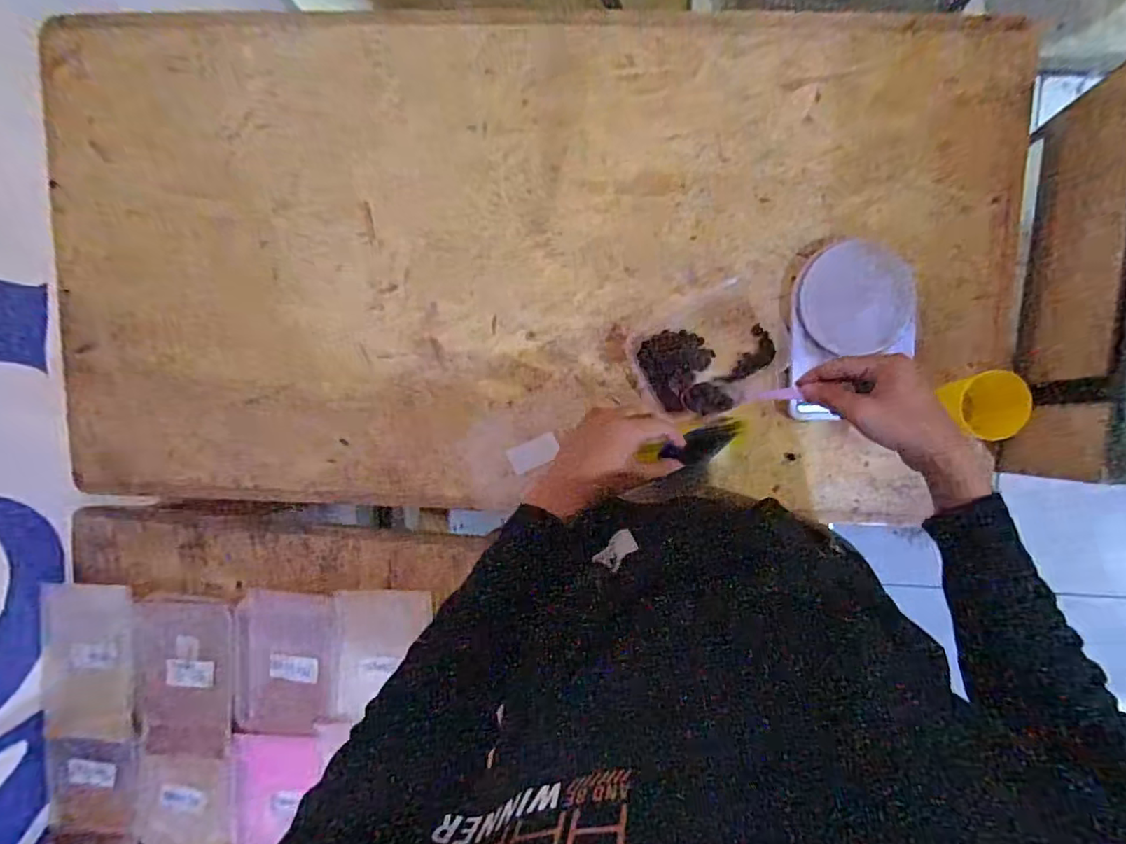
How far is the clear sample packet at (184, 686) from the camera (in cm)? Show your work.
Opposite edges: (184, 598), (184, 755)
Actual size ≈ 19.7 cm
Apparent size = 755 - 598 = 157 px
Focal length ≈ 560 px
Depth = focal length · actual size / apparent size = 560 · 19.7 / 157 = 70.3 cm
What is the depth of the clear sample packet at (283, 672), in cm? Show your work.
Opposite edges: (283, 592), (283, 735)
Actual size ≈ 17.9 cm
Apparent size = 735 - 592 = 143 px
Depth = focal length · actual size / apparent size = 560 · 17.9 / 143 = 70.1 cm
